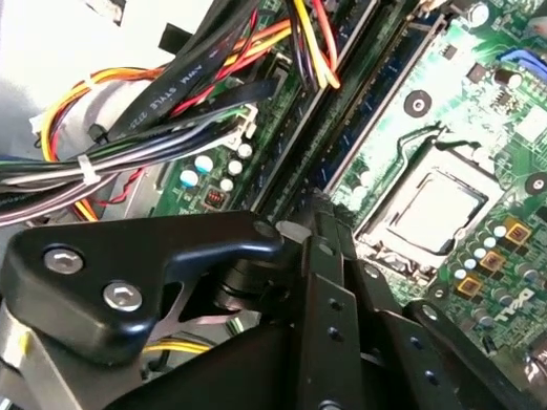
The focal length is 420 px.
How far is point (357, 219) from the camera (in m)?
0.205
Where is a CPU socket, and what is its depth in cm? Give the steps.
Pixel: (443, 194)
Opposite edges: (398, 255), (470, 161)
Size in the image = sqrt((470 - 398)**2 + (255 - 161)**2) = 118 px
Physical size ~ 5.5 cm
Distance from the camera = focal length * physical size / size in the image = 420 * 5.5 / 118 = 19.6 cm
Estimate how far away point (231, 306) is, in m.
0.109
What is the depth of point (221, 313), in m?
0.107
